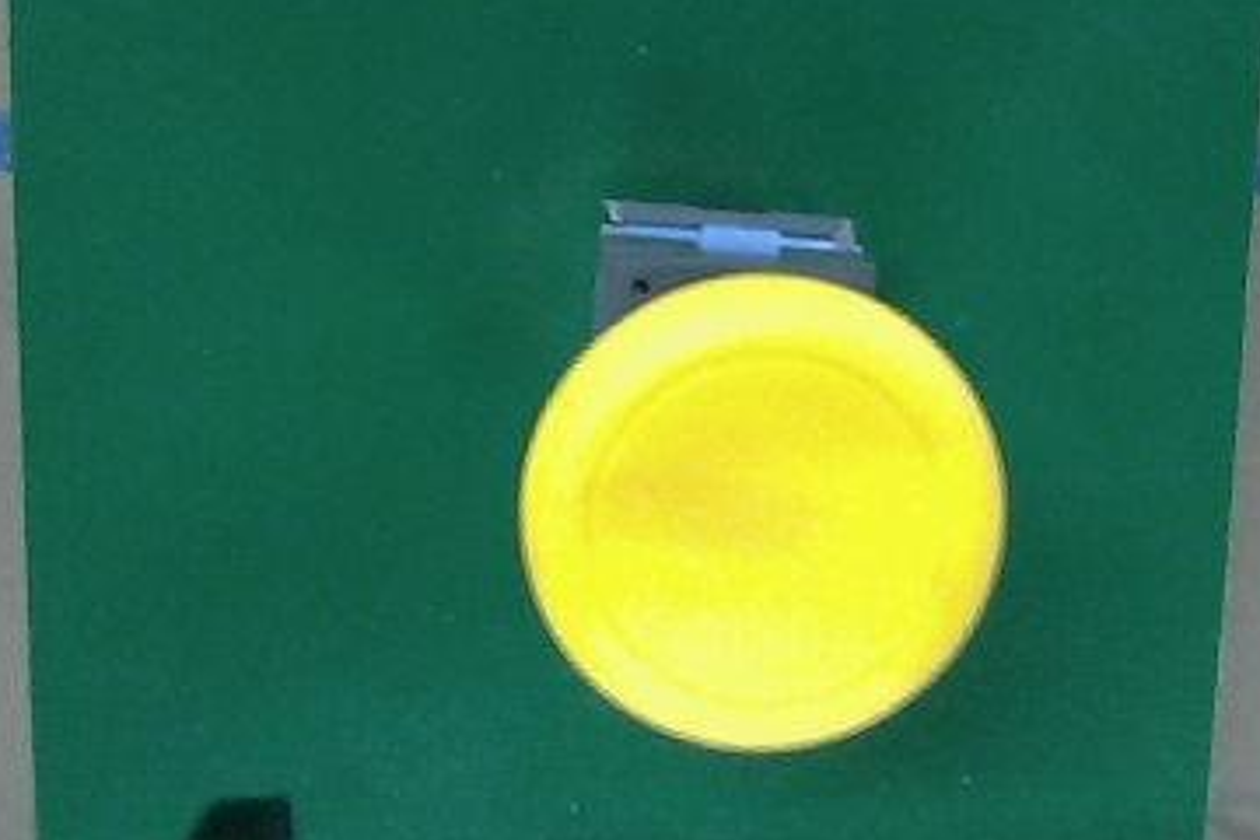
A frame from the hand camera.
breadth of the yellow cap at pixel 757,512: 1.9 inches
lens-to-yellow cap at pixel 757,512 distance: 6.0 inches
